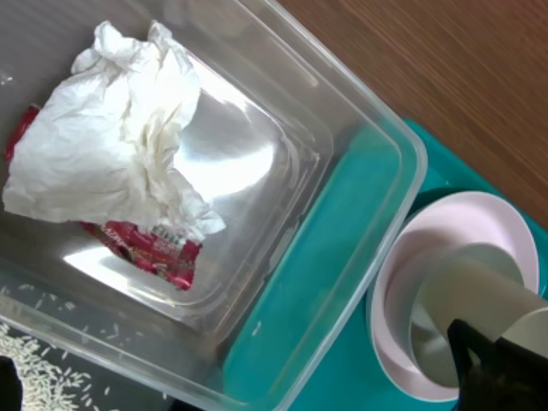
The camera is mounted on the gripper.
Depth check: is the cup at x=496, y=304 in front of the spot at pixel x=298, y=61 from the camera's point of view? No.
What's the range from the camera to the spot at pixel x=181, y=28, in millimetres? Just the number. 294
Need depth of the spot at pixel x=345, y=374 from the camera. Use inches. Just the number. 15.4
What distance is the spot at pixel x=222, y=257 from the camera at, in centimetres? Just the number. 33.2
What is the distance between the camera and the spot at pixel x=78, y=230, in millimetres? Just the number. 290
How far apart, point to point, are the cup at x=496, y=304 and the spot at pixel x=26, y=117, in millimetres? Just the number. 313
